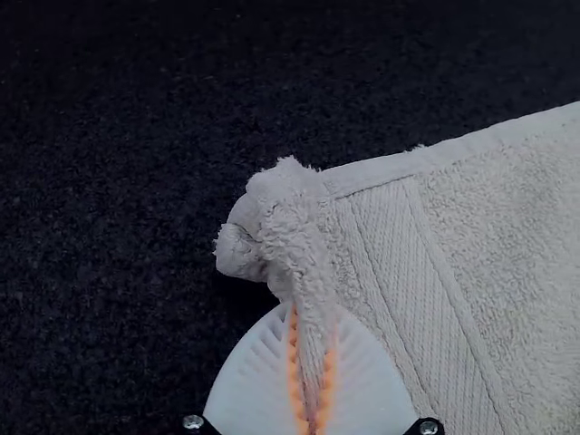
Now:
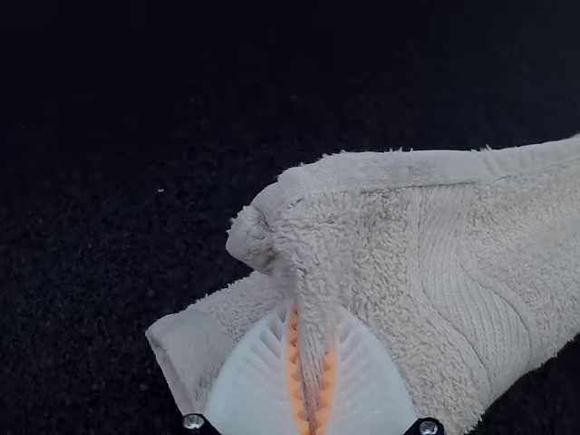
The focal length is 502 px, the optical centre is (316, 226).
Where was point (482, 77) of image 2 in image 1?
out of view
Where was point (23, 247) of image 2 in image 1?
out of view
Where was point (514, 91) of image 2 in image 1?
out of view
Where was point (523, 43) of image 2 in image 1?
out of view
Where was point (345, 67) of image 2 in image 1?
out of view
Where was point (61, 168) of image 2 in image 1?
out of view
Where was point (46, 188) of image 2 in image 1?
out of view
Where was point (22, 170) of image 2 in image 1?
out of view
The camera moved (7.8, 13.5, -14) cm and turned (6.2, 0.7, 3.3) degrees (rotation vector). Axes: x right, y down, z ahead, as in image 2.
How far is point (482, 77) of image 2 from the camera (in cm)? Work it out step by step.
In image 1: out of view, so can't triangulate
Depth by eye: about 30.5 cm
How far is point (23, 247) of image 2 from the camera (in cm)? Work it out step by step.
In image 1: out of view, so can't triangulate
Depth by eye: about 17.8 cm
